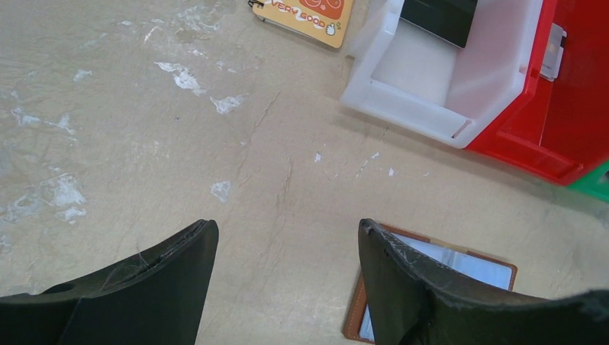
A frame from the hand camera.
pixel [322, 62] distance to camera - 28.7 cm
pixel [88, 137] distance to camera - 24.0 cm
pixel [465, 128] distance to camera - 27.1 cm
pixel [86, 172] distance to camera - 23.9 cm
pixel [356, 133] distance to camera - 29.3 cm
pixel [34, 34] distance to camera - 23.3 cm
